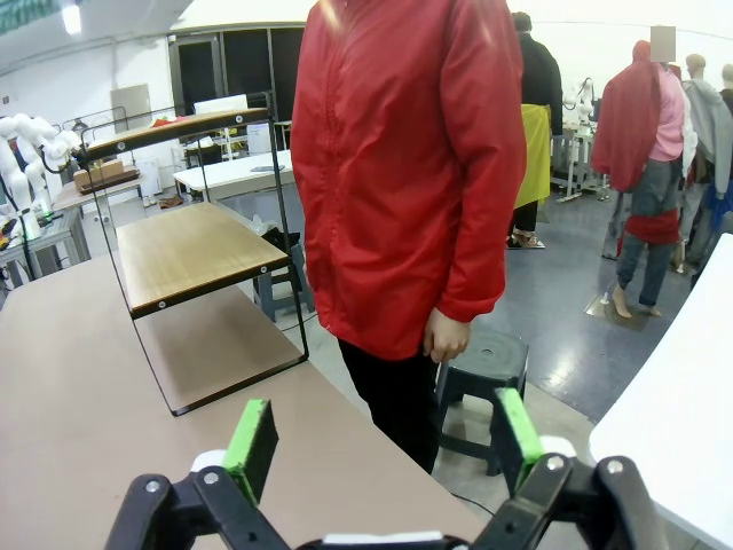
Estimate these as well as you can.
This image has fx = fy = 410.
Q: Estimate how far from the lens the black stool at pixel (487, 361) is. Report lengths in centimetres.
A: about 122.2 centimetres
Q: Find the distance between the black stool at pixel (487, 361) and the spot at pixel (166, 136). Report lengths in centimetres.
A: about 109.9 centimetres
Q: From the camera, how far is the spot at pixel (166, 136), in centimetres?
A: about 36.6 centimetres
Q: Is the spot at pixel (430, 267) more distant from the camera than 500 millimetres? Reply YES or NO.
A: YES
